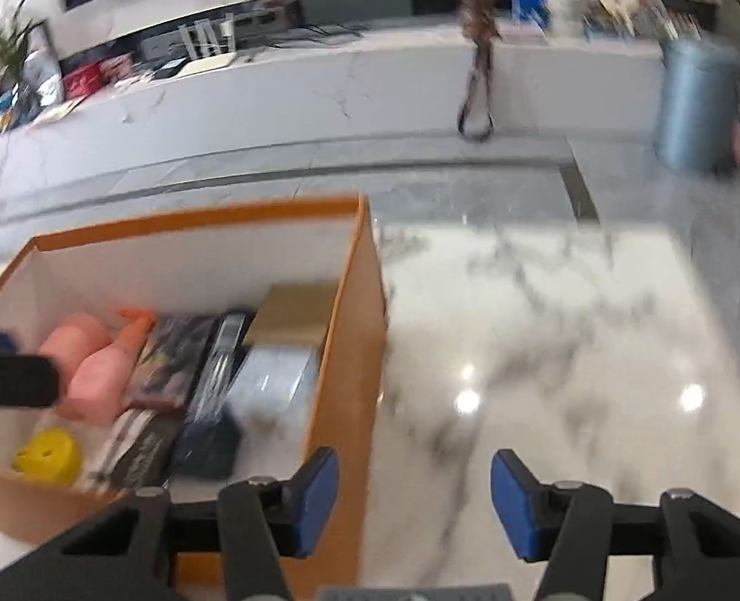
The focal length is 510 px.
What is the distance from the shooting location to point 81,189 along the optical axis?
1757mm

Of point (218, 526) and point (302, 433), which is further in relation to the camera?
point (302, 433)

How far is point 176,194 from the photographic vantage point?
152.3 centimetres

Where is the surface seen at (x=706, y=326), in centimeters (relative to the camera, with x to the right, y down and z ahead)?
(26.5, 1.7, 34.7)

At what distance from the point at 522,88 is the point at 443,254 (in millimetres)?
1216

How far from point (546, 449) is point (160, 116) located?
1.74 meters

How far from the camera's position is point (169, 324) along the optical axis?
39.4 cm

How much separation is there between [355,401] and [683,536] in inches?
8.58

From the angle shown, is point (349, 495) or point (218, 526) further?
point (349, 495)

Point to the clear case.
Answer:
(278, 381)

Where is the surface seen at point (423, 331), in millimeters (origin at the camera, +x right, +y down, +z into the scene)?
(40, 23, 385)

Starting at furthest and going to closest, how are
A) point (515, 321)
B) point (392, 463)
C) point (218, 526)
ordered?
point (515, 321)
point (392, 463)
point (218, 526)

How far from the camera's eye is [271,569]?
65 mm

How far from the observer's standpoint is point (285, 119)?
1.60m

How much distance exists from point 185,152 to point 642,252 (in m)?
1.65

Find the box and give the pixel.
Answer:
(367, 315)

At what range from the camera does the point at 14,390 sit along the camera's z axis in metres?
0.14

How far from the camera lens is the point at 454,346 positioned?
1.216 ft

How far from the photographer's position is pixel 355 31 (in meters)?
1.61
